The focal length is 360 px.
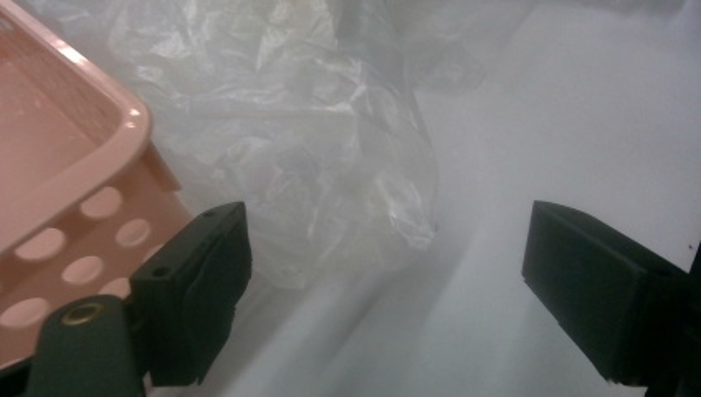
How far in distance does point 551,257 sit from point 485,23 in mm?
238

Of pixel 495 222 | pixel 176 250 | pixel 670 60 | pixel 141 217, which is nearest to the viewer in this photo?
pixel 176 250

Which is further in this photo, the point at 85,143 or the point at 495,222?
the point at 85,143

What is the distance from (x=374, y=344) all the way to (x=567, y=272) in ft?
0.268

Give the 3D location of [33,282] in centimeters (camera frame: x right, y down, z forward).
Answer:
(-7.7, 2.0, 8.7)

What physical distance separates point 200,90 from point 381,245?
152 mm

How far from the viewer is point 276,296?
0.151 meters

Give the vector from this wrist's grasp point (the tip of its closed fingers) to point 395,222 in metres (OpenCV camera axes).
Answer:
(0.011, 0.003, 0.051)

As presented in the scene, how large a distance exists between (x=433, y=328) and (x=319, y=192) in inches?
3.13

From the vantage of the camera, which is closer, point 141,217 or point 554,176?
point 141,217

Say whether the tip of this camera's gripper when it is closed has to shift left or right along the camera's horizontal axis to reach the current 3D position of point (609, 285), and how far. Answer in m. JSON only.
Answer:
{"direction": "right", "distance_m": 0.040}

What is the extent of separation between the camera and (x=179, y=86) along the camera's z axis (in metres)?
0.227

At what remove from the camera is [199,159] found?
0.187m

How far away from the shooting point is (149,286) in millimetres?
61

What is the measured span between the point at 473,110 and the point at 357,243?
111mm

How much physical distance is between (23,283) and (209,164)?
0.351 ft

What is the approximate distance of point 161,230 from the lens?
0.109 meters

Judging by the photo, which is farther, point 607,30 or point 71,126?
point 607,30

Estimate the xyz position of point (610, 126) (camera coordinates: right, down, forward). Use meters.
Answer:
(0.146, -0.041, 0.200)

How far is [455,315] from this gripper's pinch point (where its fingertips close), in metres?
0.059

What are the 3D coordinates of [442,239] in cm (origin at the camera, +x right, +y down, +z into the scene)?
(4.1, 1.8, 16.3)

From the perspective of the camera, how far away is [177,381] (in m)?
0.067

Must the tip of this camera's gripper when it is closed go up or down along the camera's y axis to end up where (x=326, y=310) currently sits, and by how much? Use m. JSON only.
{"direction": "down", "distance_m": 0.038}

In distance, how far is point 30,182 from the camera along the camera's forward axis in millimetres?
191

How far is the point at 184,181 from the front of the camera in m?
0.184

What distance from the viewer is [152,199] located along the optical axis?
4.02 inches

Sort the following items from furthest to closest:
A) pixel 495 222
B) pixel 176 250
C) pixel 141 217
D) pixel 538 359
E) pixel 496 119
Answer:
pixel 496 119
pixel 495 222
pixel 538 359
pixel 141 217
pixel 176 250
